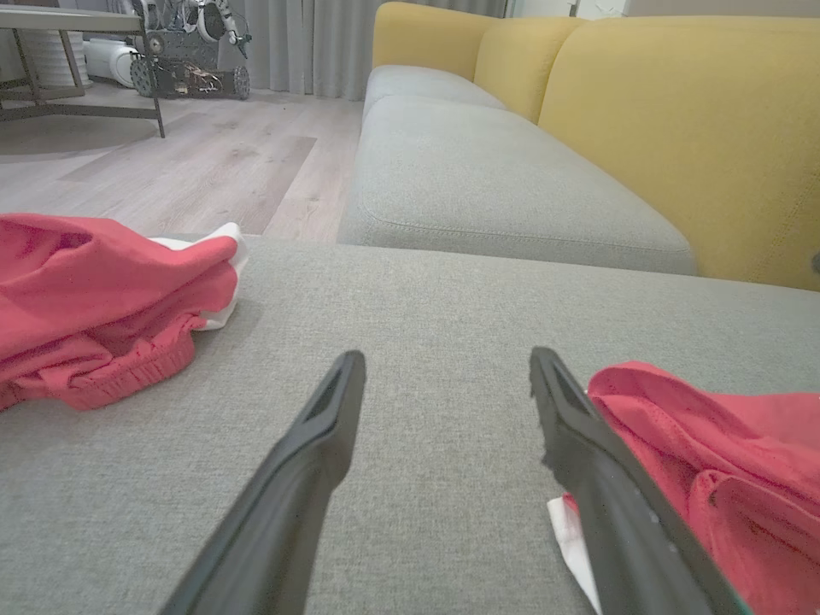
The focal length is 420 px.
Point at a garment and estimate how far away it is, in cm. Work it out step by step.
Location: (58, 306)
Endpoints: (72, 218), (72, 406)
Size in the image = 406 − 218 = 188 px
Actual size ≈ 9.1 cm
Depth = focal length × actual size / size in the image = 420 × 9.1 / 188 = 20.3 cm
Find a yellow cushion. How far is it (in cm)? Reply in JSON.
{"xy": [522, 41], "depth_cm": 168.3}
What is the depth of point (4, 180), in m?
1.258
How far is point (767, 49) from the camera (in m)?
0.628
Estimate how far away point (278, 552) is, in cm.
6.1
